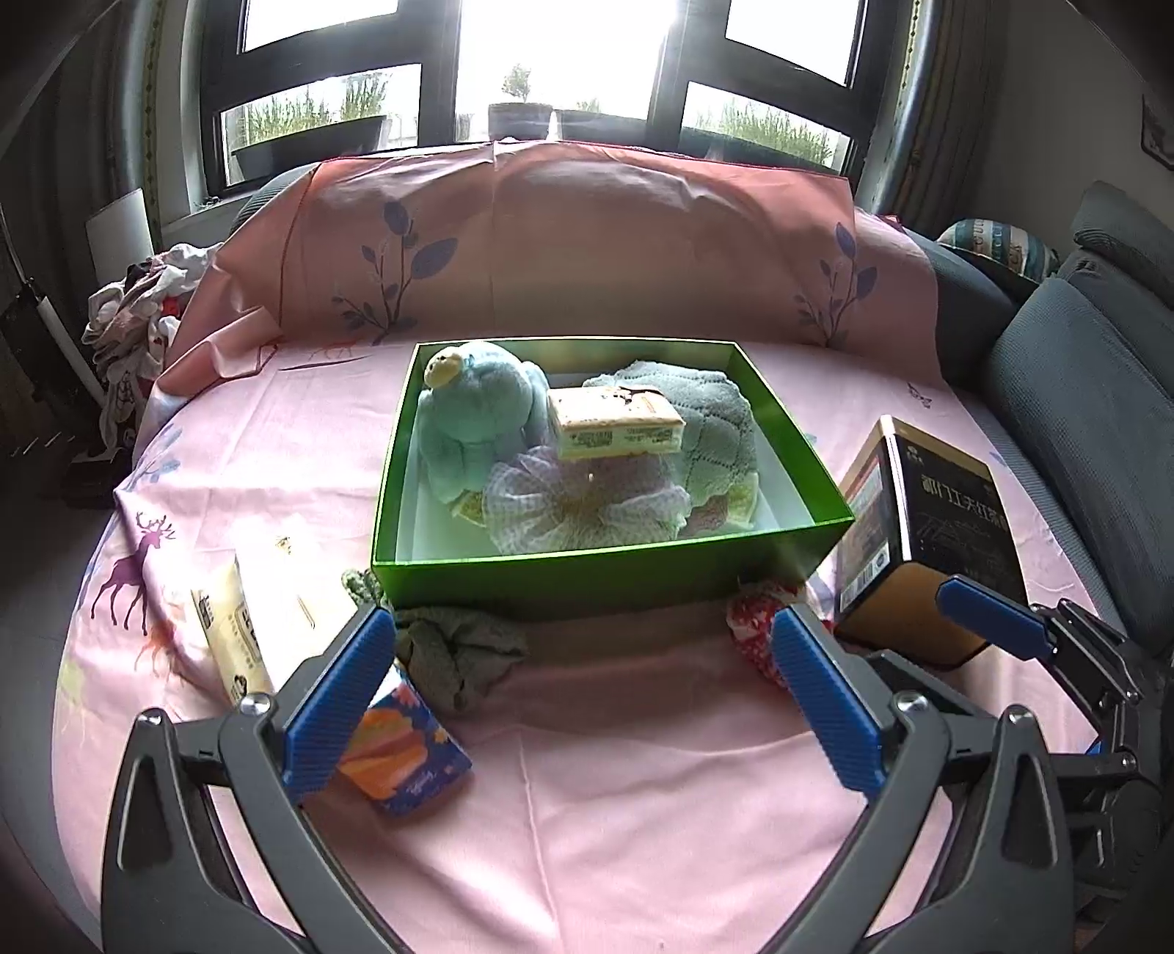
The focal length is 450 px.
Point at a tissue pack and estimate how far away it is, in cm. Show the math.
Pixel: (617, 430)
Edge pixels: (552, 425), (679, 415)
Size in pixels = sqrt((679 - 552)^2 + (425 - 415)^2) = 127 px
True size ≈ 7.4 cm
Distance = focal length * true size / size in pixels = 450 * 7.4 / 127 = 26.2 cm
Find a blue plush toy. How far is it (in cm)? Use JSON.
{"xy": [478, 412], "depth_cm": 26.6}
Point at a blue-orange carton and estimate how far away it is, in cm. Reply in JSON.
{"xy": [404, 756], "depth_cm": 15.4}
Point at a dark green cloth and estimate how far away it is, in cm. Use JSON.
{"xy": [459, 650], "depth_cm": 21.0}
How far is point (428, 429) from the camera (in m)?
0.27
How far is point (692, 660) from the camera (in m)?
0.24
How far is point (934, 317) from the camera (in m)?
0.56
